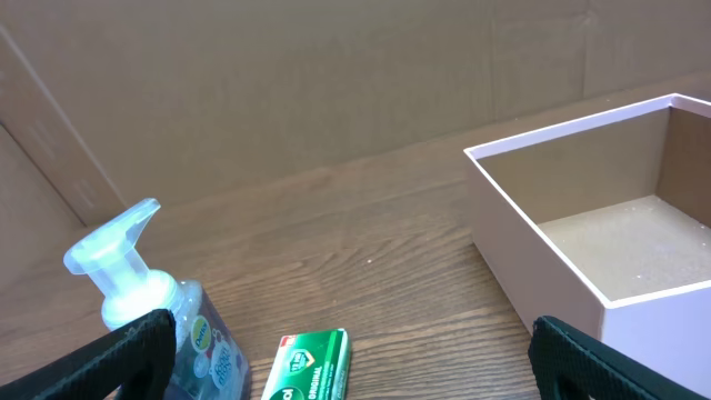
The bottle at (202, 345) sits 7.0 inches from the gripper's fingertips.
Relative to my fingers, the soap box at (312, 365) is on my left.
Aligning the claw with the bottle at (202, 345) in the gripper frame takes 3.9 inches to the left and 4.5 inches down.
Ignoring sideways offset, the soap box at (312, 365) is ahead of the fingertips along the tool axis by 4.2 inches.
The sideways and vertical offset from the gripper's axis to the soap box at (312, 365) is 1.2 inches to the left and 5.7 inches down.
